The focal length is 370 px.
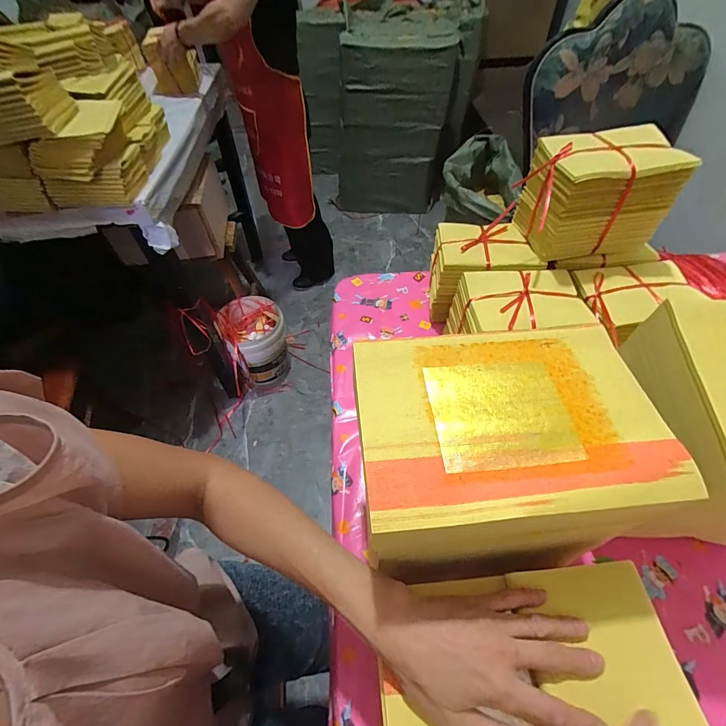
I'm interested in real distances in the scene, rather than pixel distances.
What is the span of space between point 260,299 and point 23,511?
129.6 cm

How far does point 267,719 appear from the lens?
1.686 ft

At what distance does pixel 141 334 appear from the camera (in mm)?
1459

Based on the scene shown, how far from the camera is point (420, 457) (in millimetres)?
273

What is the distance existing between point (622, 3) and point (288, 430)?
4.808 ft

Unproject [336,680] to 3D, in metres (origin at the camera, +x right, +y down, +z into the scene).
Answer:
(-0.027, 0.328, 0.384)

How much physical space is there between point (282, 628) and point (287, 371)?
3.430 feet

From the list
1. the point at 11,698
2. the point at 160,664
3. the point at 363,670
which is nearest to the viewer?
the point at 11,698

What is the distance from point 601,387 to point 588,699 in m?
0.239

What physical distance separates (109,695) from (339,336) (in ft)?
1.686

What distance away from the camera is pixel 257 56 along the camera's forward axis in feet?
3.874

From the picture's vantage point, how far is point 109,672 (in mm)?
216

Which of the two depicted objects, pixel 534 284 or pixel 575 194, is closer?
pixel 575 194

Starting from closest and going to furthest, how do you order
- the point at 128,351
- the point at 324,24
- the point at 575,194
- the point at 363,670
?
the point at 363,670, the point at 575,194, the point at 128,351, the point at 324,24

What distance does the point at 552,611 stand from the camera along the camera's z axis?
314mm

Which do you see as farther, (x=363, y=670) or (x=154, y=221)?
(x=154, y=221)

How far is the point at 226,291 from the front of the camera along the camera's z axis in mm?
1727

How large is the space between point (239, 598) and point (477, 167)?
1.668 metres

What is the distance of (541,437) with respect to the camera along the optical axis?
28.1cm

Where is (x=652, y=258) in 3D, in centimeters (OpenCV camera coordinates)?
(43.5, -15.8, 55.9)

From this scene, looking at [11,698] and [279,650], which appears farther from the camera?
[279,650]

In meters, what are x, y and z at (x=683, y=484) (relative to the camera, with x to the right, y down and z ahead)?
(0.220, 0.083, 0.255)

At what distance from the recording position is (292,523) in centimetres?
34.2
